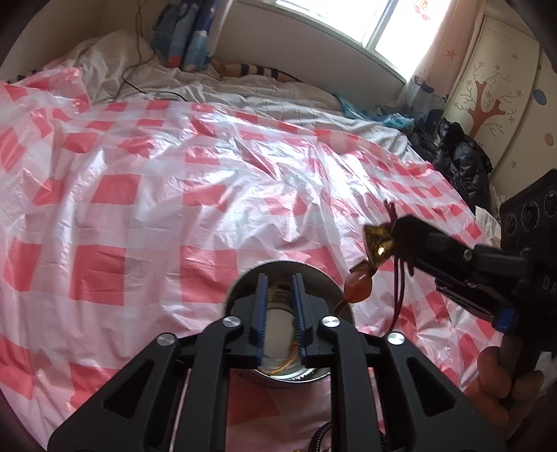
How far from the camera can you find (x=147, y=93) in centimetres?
43.0

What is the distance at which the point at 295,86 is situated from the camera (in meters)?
0.81

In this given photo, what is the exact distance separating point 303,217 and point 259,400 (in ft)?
0.74

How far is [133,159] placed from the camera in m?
0.24

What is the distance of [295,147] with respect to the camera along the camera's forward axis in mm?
462

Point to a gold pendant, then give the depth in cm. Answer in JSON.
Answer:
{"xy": [378, 243], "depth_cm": 9.4}

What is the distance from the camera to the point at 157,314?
0.14 meters

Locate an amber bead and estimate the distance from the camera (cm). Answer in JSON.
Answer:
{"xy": [359, 287], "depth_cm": 10.6}

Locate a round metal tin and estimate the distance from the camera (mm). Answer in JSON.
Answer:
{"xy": [313, 282], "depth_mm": 178}

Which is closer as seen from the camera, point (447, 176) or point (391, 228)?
point (391, 228)

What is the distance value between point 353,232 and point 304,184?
117 mm

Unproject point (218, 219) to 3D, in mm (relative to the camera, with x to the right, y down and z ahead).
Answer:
(-65, -8, 233)

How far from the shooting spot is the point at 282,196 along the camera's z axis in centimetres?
31.2

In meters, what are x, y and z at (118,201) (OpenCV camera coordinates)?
(-0.173, -0.028, 0.189)

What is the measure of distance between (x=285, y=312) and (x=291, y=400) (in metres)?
0.08

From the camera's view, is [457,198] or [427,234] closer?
[427,234]

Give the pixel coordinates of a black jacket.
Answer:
(460, 156)

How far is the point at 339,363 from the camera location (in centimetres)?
5.4

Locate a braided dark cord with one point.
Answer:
(320, 435)

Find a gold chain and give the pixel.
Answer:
[283,366]

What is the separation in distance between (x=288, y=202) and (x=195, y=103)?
1.250ft

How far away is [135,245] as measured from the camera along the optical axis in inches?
6.65

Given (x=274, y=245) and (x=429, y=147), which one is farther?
(x=429, y=147)
